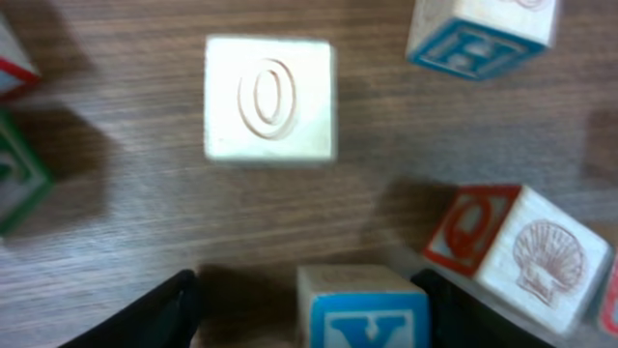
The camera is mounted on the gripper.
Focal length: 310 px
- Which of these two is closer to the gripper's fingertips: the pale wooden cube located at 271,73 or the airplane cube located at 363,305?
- the airplane cube
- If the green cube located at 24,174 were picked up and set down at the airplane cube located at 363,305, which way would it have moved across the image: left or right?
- right
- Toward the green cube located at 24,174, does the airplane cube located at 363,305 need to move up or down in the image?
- up
